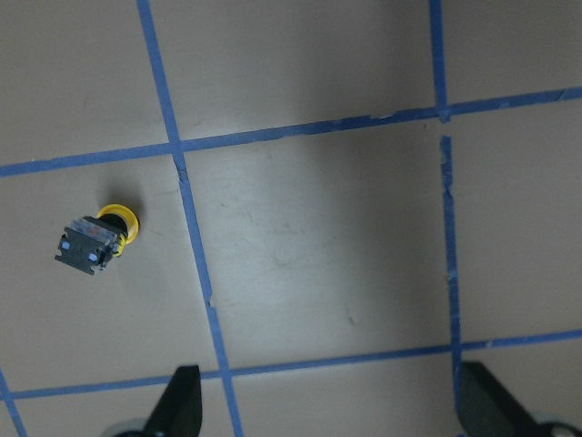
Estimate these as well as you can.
In this picture, how far from the camera is the spot at pixel column 130, row 299? In millimeters, please. Answer in JSON.
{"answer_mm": 422}

Say the depth of the spot at pixel column 400, row 256. In millimeters, please. Answer in JSON.
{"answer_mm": 406}

Estimate the camera's range to the spot at pixel column 460, row 245. In millimeters, please. Answer in JSON.
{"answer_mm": 402}

Distance from camera to the spot at pixel column 89, row 96: does it exceed 240 mm? Answer in JSON.
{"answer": true}

What's the camera depth reading for the spot at pixel column 66, row 140? In millimeters, please. Answer in JSON.
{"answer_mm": 380}

How far would I have to move to get from the spot at pixel column 89, row 96 to the spot at pixel column 436, row 250 in a straight line? In millimeters, please. Answer in JSON.
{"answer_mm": 346}

